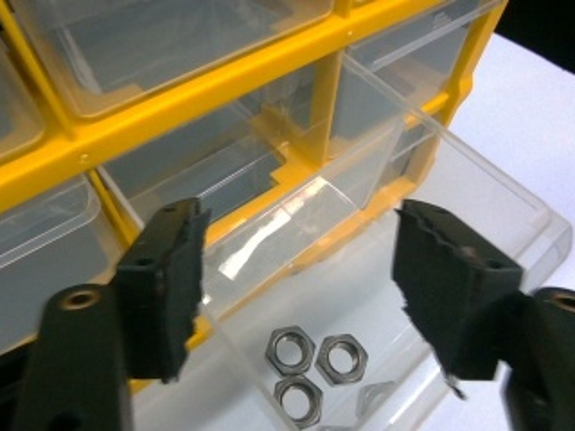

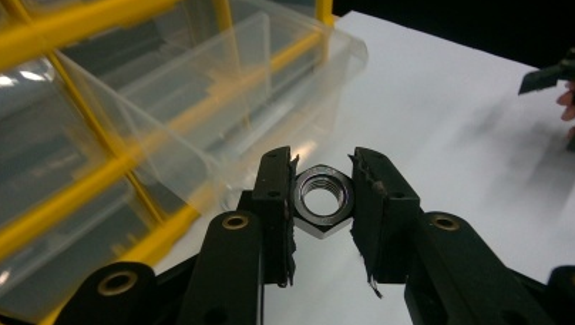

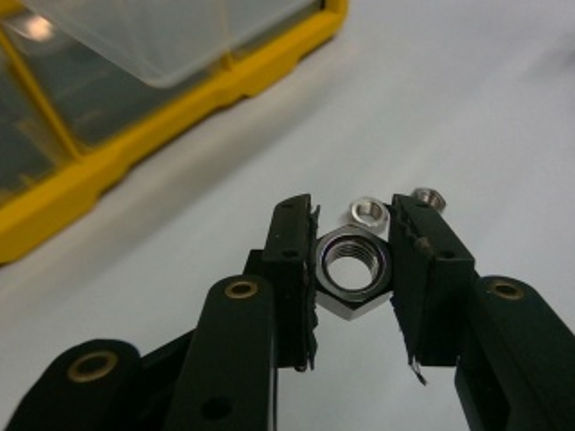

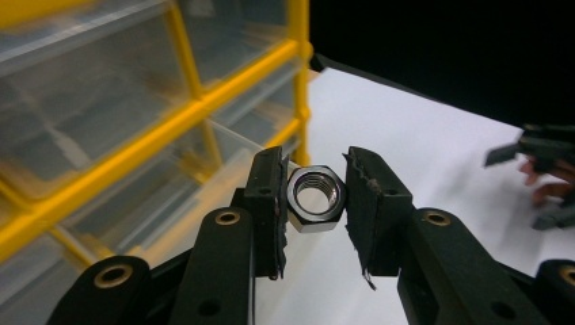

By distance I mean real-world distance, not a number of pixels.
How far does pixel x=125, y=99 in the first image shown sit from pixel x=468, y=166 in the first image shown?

about 13.2 cm

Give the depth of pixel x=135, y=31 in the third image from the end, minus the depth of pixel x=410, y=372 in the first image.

9.9 cm

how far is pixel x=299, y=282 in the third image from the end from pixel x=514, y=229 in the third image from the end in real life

about 22.3 cm

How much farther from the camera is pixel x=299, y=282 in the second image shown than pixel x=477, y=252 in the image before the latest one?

6.2 cm

